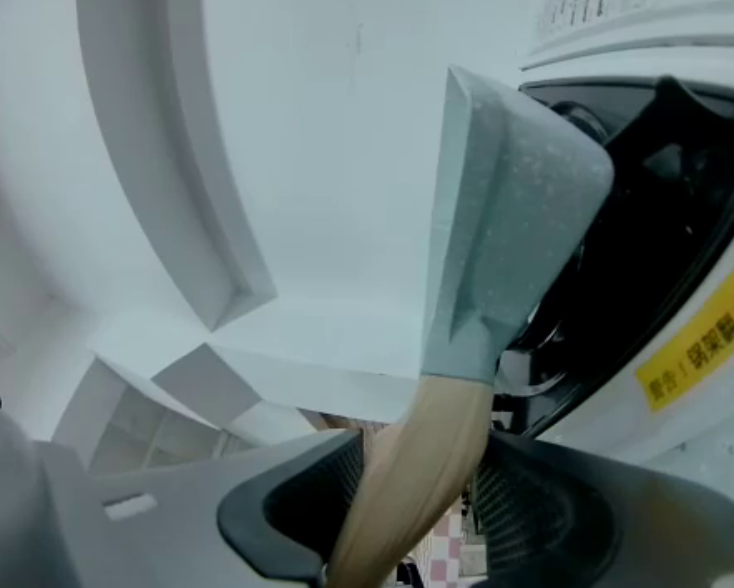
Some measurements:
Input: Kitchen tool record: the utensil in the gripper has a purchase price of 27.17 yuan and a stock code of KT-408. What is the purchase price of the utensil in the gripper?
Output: 27.17 yuan
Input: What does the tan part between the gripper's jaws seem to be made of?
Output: It seems to be made of wood.
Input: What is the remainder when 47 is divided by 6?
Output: The remainder is 5.
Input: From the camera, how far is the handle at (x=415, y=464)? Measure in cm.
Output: 7.1 cm.
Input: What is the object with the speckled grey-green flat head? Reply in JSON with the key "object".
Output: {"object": "spatula"}
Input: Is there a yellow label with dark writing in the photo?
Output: Yes, there is a yellow label with dark writing on the right side.
